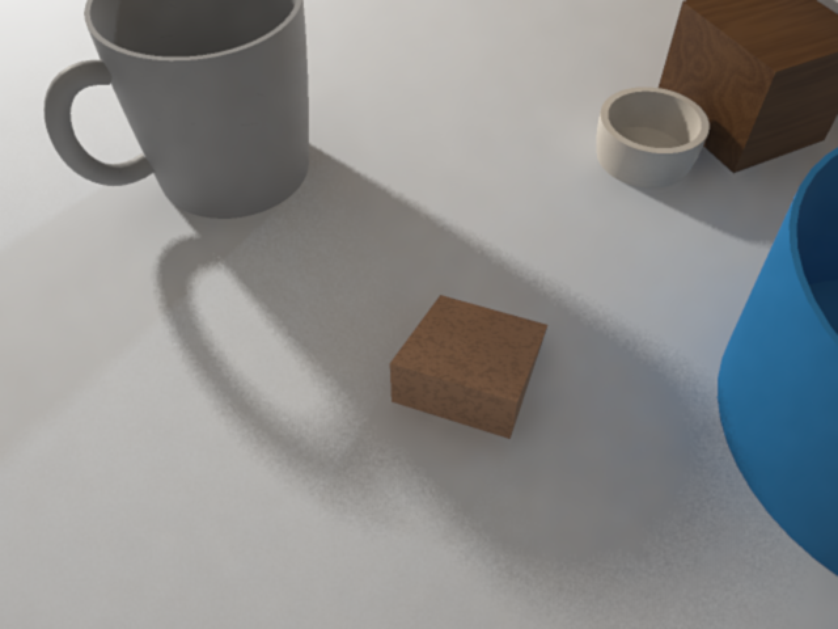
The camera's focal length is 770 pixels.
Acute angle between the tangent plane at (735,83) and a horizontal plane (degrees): 90
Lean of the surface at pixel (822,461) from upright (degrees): 2
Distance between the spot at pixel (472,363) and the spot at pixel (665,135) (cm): 18.6
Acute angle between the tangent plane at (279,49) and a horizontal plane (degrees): 88
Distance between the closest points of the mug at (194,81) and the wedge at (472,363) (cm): 9.2
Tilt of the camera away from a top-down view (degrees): 39
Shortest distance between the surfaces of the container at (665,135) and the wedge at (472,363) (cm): 9.7
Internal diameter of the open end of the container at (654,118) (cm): 4.4
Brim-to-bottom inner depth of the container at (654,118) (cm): 2.0
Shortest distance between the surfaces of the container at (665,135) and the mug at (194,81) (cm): 13.8
